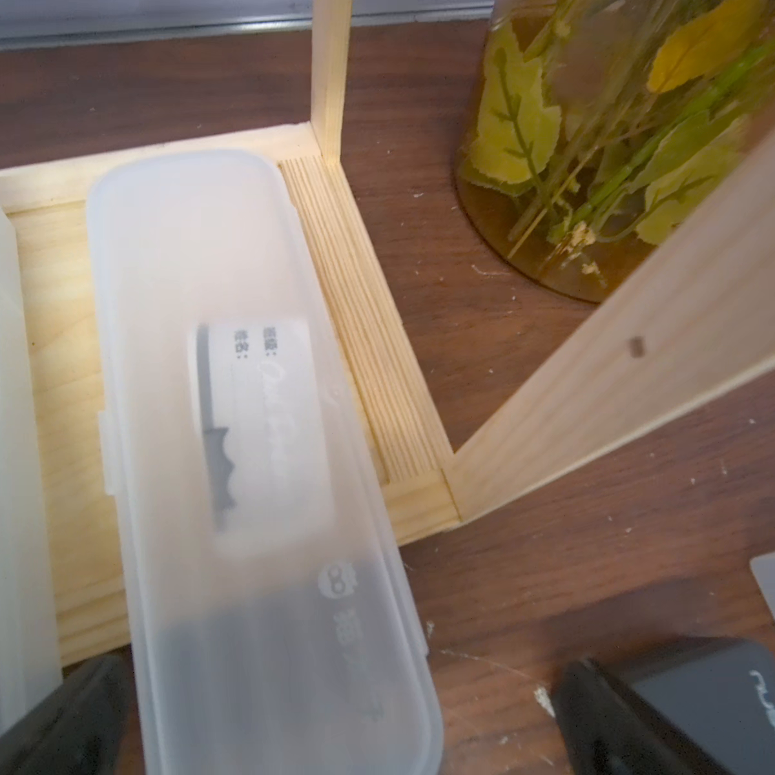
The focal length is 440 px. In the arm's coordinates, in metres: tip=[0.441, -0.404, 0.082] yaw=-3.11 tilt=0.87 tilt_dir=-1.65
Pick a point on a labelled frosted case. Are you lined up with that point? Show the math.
Labelled frosted case: at (283, 673)
Where the gripper would land if lowered straight down: (333, 648)
Offset right in the picture ≈ -0.013 m
Offset up in the picture ≈ -0.006 m
Picture right, in the arm's axes = (cos(yaw), sin(yaw)) = (cos(-3.11), sin(-3.11)) = (-1.000, -0.032)
Picture up, in the arm's axes = (-sin(yaw), cos(yaw)) = (0.032, -1.000)
Move = offset right * picture right + offset up * picture up = -0.013 * (-1.000, -0.032) + (-0.006) * (0.032, -1.000) = (0.013, 0.006) m
Goal = tip + move = (0.441, -0.404) + (0.013, 0.006) = (0.454, -0.398) m
Length of the move = sqrt(0.013^2 + 0.006^2) = 0.014 m
Lined up (within 0.02 m)? 0.014 < 0.02, so yes
